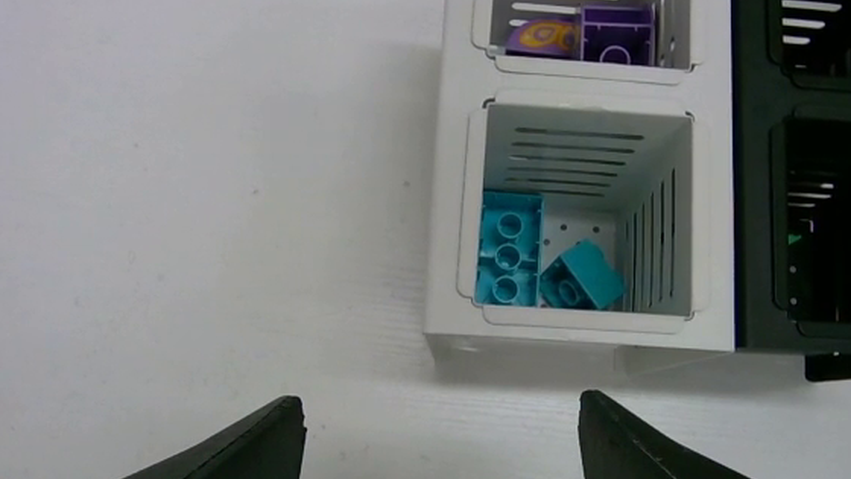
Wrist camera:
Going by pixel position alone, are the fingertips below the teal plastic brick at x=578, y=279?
yes
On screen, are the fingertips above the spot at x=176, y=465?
yes
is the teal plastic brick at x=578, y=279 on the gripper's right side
yes
